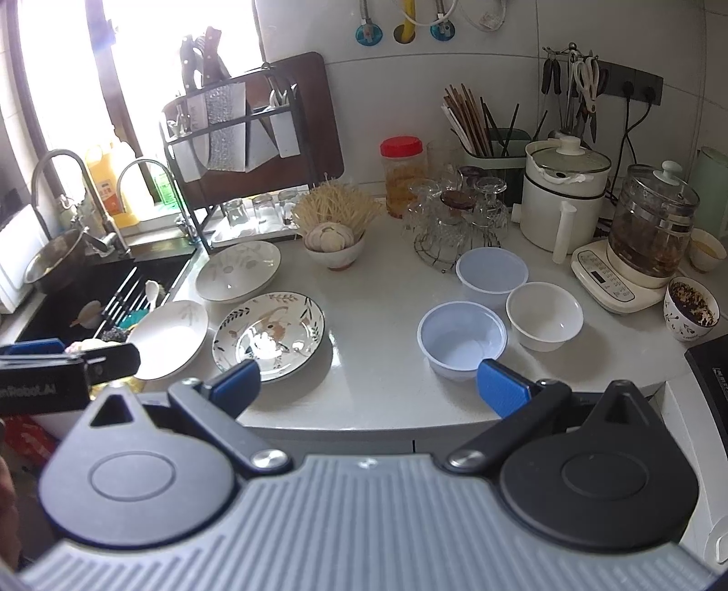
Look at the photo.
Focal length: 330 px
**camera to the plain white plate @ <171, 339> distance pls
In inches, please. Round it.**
21 in

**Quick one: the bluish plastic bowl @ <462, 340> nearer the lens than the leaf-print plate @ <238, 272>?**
yes

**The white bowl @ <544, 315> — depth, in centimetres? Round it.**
48 cm

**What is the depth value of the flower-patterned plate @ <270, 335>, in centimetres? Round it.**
52 cm

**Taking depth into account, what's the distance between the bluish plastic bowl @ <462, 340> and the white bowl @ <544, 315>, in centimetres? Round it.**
14 cm

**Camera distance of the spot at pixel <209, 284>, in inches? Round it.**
25 in

